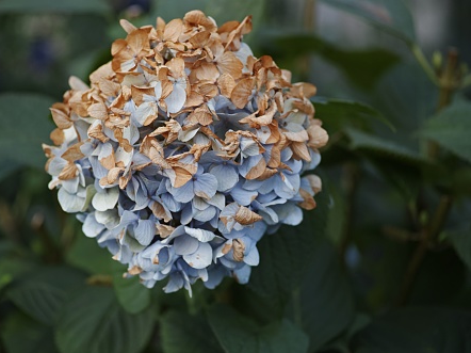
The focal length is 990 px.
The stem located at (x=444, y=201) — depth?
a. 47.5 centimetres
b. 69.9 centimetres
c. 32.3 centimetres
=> b. 69.9 centimetres
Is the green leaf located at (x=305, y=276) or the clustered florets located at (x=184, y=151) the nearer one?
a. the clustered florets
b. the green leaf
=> a. the clustered florets
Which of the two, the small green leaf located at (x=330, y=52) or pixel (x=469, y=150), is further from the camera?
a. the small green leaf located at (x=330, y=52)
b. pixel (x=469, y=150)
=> a. the small green leaf located at (x=330, y=52)
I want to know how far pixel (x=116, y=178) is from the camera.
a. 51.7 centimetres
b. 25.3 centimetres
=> a. 51.7 centimetres
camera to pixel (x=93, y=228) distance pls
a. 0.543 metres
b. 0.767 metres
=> a. 0.543 metres
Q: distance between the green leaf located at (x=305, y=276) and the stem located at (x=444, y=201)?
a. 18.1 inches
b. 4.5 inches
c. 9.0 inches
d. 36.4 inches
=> b. 4.5 inches
